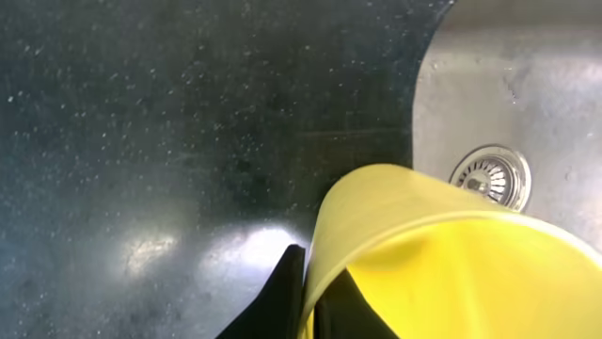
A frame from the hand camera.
Give me the depth of pixel x=332, y=272. Give it in millimeters. A rough figure will do.
=> 78 millimeters
Give me the depth of pixel x=198, y=225. Give it in millimeters. A rough figure will do.
=> 140 millimeters
Give me the depth of pixel x=126, y=145. Give it in millimeters. A rough figure will do.
=> 129 millimeters
Give me the depth of pixel x=329, y=191. Give it in millimeters. A rough figure will do.
=> 145 millimeters
Give me the depth of pixel x=325, y=155. Give it in millimeters. A rough figure will do.
=> 147 millimeters
Give me the depth of pixel x=82, y=16. Give it in millimeters. A rough figure will do.
=> 119 millimeters
What's the distance to pixel x=415, y=273 from the camera position (millimeters)? A rough figure will do.
=> 126 millimeters
